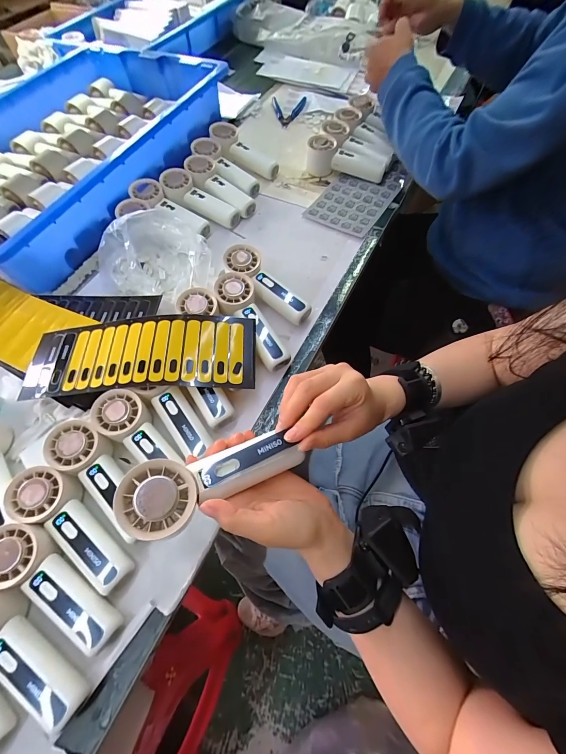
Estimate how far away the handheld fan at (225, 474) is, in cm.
26.4
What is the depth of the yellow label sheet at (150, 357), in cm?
42.4
